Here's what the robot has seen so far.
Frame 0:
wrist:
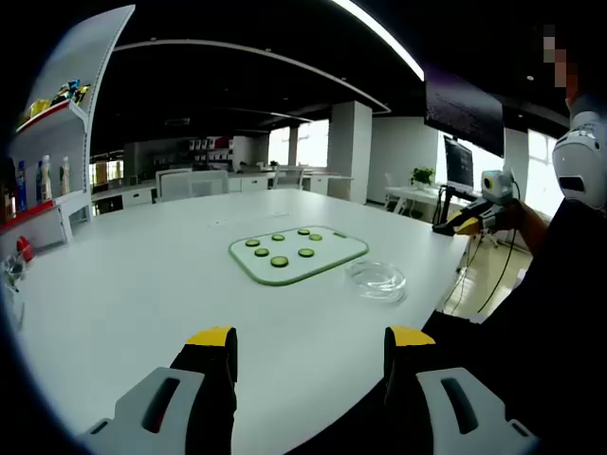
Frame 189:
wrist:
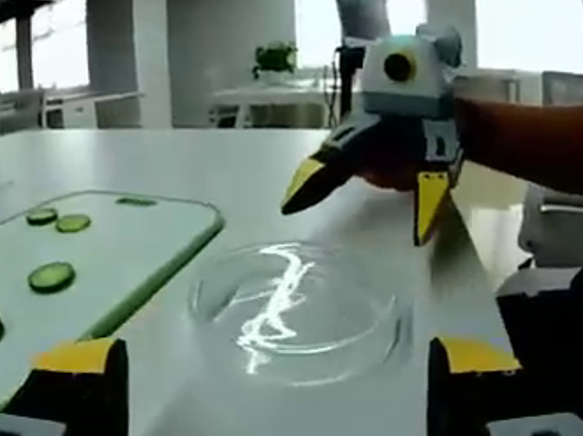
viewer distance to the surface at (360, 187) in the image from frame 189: 393 mm.
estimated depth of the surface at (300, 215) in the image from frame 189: 323 mm.
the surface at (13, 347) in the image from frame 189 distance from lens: 140 mm.
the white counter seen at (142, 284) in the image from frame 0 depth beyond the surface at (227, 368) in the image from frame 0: 178 mm.
